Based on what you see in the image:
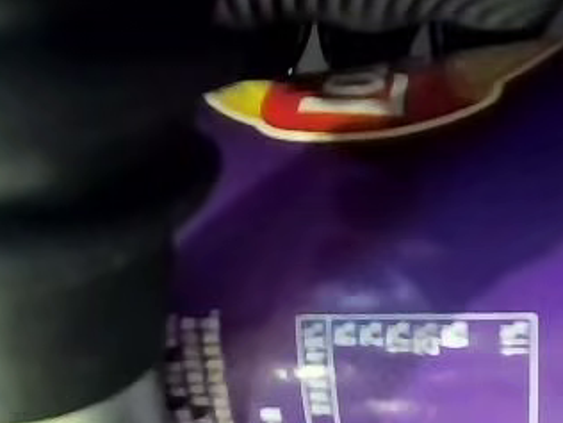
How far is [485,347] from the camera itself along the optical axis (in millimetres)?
67

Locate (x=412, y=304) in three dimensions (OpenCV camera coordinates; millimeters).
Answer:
(17, 12, 71)

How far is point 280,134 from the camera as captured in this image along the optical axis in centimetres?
8.5

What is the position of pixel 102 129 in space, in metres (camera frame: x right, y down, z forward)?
(-0.016, -0.007, 0.050)

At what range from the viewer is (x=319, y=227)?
77mm

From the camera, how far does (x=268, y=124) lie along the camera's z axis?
8.7cm

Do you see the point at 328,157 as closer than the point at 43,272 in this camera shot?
No

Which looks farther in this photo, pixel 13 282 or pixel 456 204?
pixel 456 204

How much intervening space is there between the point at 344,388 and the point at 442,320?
0.65 inches

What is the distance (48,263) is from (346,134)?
0.047m

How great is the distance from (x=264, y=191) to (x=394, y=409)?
37 mm

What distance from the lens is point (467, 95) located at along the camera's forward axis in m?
0.080

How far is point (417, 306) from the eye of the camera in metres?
0.070

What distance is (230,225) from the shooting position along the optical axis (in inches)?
3.22

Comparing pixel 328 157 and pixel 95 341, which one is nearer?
pixel 95 341

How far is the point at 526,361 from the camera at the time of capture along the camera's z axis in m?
0.066

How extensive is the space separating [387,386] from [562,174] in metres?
0.035

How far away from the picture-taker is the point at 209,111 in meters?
0.092

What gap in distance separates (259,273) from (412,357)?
0.024 metres

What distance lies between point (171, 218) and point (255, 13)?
0.089 ft

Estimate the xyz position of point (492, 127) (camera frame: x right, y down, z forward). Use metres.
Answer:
(0.028, -0.011, 0.076)
